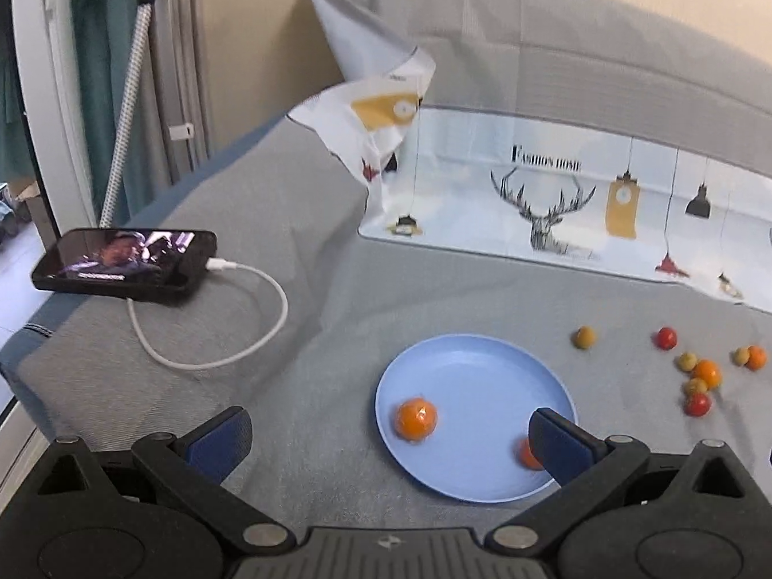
1. Pick the item nearer the photo's left edge: the phone or the plastic-wrapped orange near (416, 417)?
the phone
2. If the phone were nudged slightly to the right in the image, would the gap between it and the plastic-wrapped orange near (416, 417) in the photo shrink?
yes
